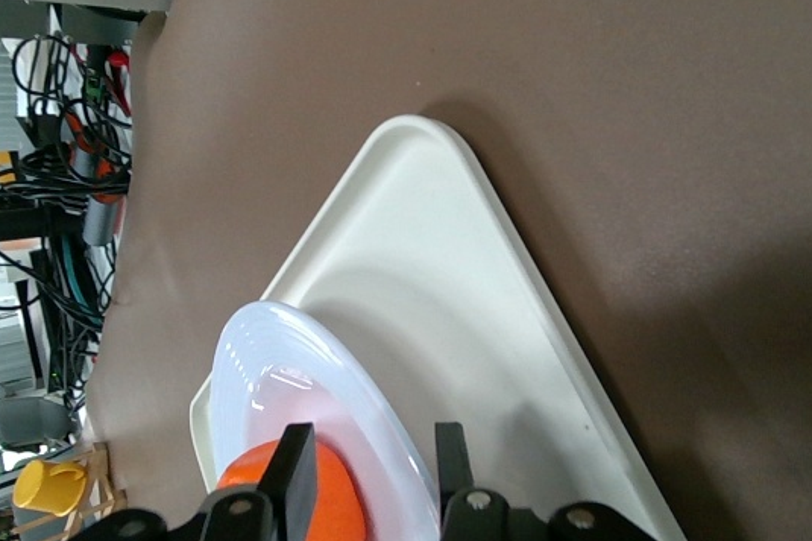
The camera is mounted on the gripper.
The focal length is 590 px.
Question: Approach-axis distance from fingertips to the orange, please. Use a full sentence.
Answer: The remaining forward travel before the fingers are even with the orange is 5.4 centimetres.

Question: on the wrist cam picture how far up or down is the orange from where the fingers aim
Use a full sentence.
Answer: In the eye-in-hand camera, the up/down gap between the gripper's aim and the orange is 5.9 centimetres down.

Question: Looking at the gripper, is the orange off to its left or its right? Use a full sentence.
Answer: Relative to the gripper, the orange is on the left.

